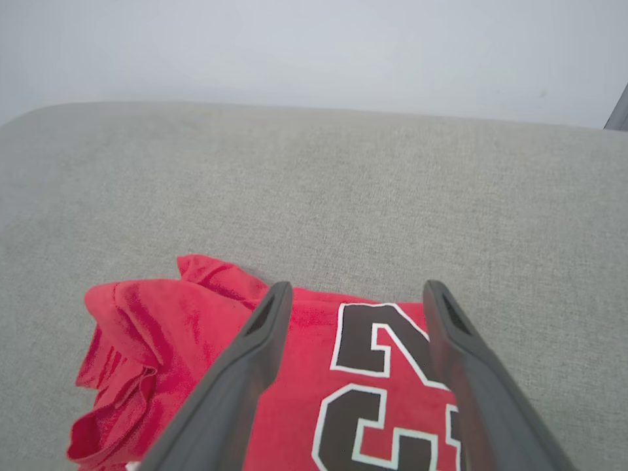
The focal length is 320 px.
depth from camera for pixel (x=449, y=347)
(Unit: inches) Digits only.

3.1

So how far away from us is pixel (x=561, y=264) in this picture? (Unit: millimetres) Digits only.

219

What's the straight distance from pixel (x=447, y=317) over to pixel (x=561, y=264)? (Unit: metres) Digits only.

0.199

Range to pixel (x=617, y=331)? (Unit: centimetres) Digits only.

18.5

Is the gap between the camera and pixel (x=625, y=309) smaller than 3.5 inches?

no

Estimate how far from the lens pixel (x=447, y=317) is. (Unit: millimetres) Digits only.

85

